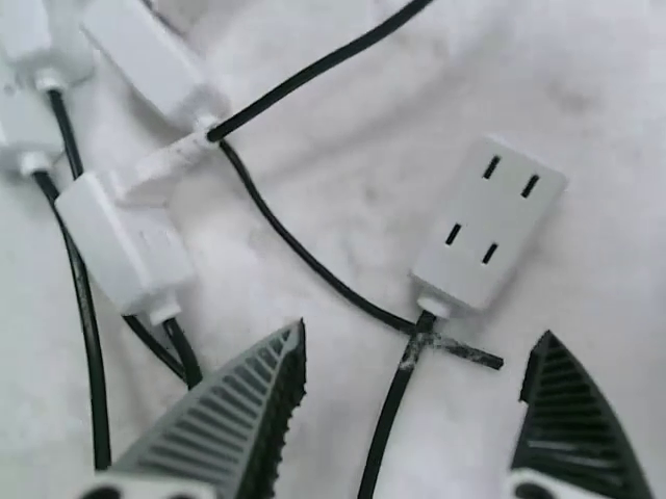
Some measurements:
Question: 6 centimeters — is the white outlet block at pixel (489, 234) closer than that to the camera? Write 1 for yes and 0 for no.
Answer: 0

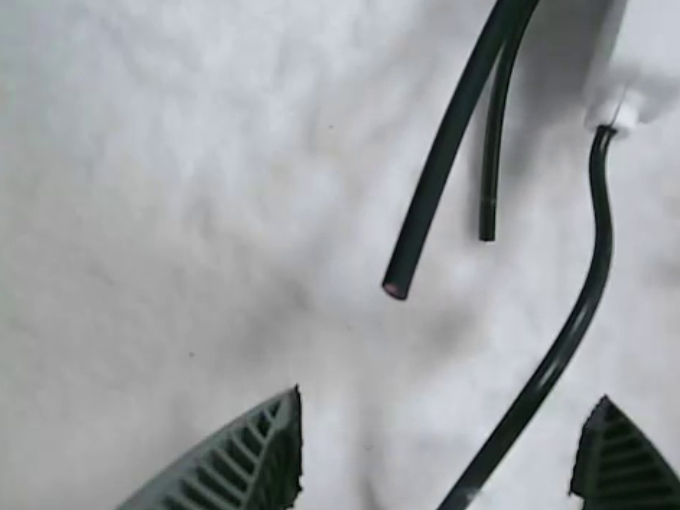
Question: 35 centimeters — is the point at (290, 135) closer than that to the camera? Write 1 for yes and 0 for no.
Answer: 1

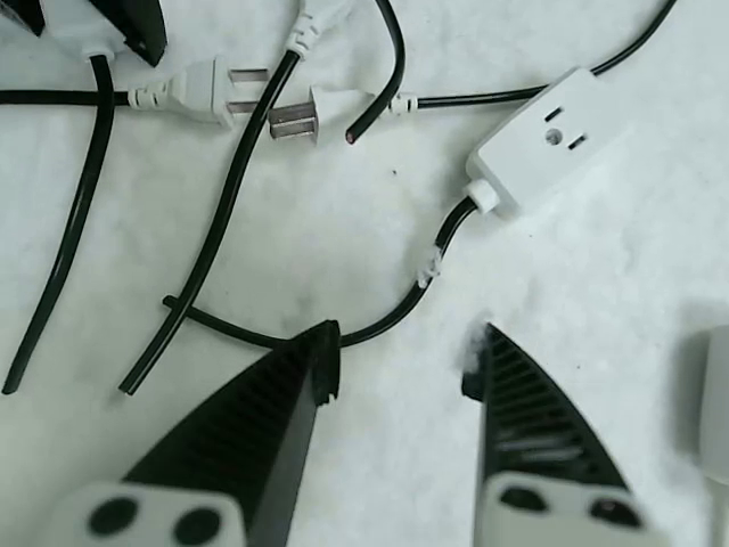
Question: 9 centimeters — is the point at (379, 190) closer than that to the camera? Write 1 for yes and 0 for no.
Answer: 0

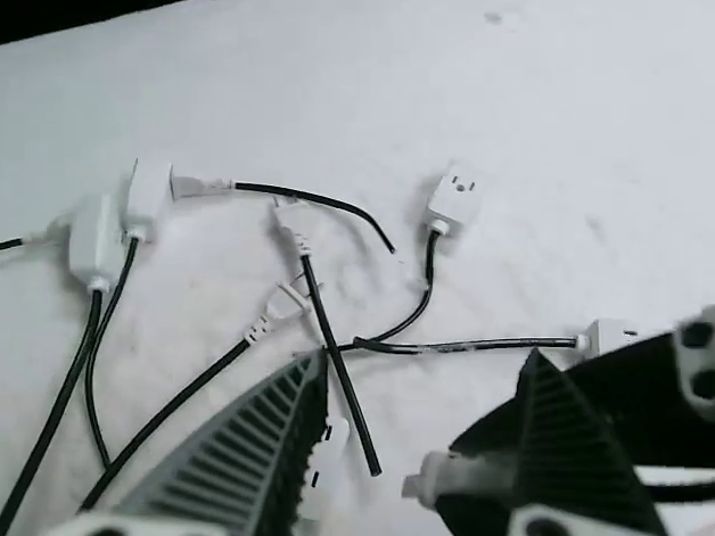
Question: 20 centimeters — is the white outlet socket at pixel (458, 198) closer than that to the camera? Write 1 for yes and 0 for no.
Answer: 0

